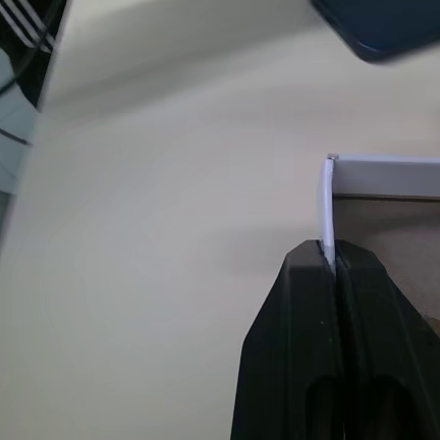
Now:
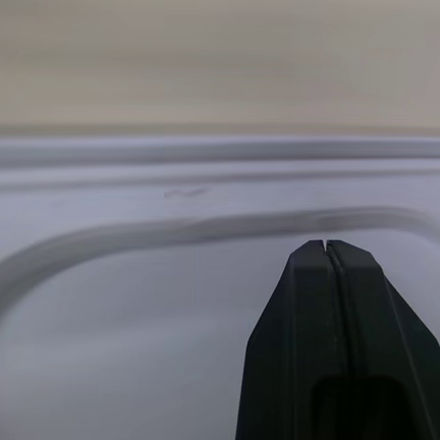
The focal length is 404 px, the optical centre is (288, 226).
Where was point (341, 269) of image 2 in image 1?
on the gripper
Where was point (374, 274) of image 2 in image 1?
on the gripper
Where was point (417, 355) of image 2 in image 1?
on the gripper
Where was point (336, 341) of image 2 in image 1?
on the gripper
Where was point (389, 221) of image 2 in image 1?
out of view
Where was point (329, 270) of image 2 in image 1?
on the gripper
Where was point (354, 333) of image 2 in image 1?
on the gripper
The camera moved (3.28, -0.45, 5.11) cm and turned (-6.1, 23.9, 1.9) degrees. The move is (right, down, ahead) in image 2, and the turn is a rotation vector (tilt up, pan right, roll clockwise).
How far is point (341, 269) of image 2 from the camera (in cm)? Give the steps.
In image 1: it moves with the camera, so can't triangulate
Depth by eye ≈ 7.6 cm
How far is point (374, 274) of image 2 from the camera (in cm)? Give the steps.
In image 1: it moves with the camera, so can't triangulate
Depth by eye ≈ 7.6 cm
